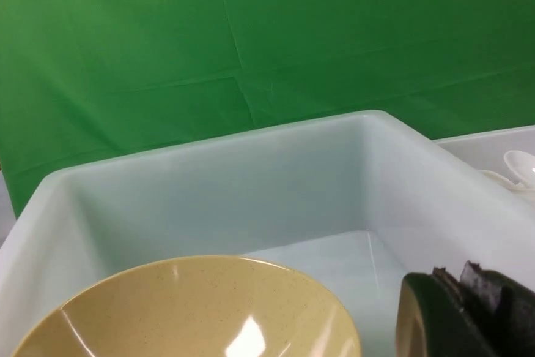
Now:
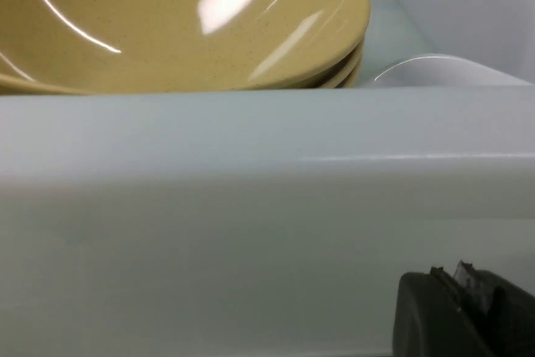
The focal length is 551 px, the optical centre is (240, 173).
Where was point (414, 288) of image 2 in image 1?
on the gripper
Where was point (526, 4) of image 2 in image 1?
hidden
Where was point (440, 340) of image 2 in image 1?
on the gripper
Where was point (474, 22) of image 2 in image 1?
hidden
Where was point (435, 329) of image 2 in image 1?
on the gripper
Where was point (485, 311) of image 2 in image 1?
on the gripper
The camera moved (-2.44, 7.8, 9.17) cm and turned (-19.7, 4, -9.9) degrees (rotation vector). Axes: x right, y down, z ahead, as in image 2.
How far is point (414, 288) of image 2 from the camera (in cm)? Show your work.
Match in image 1: it moves with the camera, so can't triangulate
Depth by eye ≈ 10.8 cm
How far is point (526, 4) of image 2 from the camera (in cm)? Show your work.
Match in image 1: hidden, so can't triangulate
Depth by eye ≈ 35.0 cm
